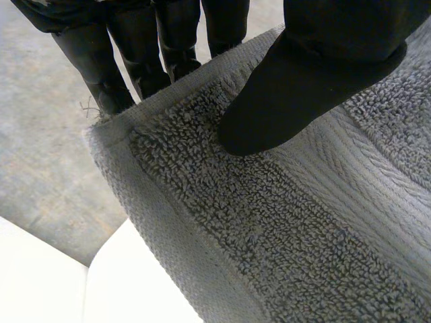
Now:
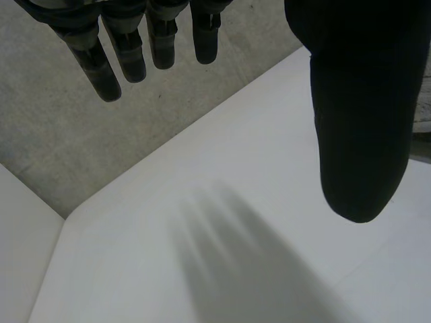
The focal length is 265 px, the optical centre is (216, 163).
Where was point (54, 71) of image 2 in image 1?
[49, 108]
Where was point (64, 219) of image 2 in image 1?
[87, 266]
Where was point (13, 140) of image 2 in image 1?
[17, 192]
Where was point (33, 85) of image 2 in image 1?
[28, 127]
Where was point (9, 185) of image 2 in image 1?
[21, 242]
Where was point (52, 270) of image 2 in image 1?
out of view
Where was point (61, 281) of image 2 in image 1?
out of view
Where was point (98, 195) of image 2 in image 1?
[120, 233]
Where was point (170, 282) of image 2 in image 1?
out of view
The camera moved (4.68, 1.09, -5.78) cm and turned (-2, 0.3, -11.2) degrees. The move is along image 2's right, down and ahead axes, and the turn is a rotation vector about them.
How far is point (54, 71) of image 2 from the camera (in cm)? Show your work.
Same point in image 1: (49, 108)
Lens distortion: small
Corrected for the turn = (49, 108) rotated by (2, -0.3, 11.2) degrees = (60, 66)
Disparity in x = 60 - 54 = 6 px, too small to triangulate
Estimated depth ≈ 54.3 cm
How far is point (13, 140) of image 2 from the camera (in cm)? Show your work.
Same point in image 1: (17, 192)
Lens distortion: small
Corrected for the turn = (17, 192) rotated by (2, -0.3, 11.2) degrees = (14, 143)
Disparity in y = 143 - 140 = 3 px, too small to triangulate
Estimated depth ≈ 55.7 cm
